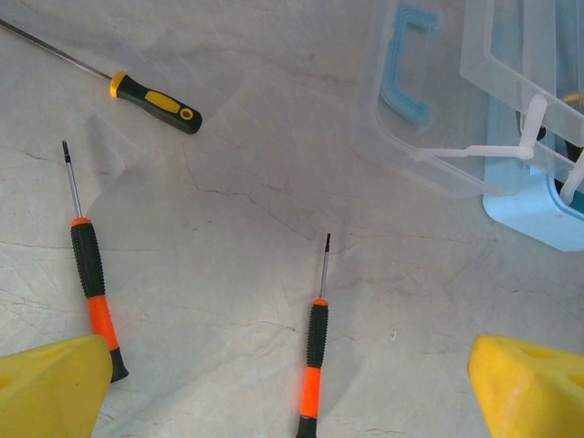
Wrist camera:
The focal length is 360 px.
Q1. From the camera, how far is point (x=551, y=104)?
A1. 21.3 cm.

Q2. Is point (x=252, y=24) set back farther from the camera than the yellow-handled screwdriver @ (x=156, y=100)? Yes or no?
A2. Yes.

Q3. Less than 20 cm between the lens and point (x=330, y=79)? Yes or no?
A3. No.

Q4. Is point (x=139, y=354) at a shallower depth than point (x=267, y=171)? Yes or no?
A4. Yes.

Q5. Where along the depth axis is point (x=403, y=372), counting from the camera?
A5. 28.4 cm.

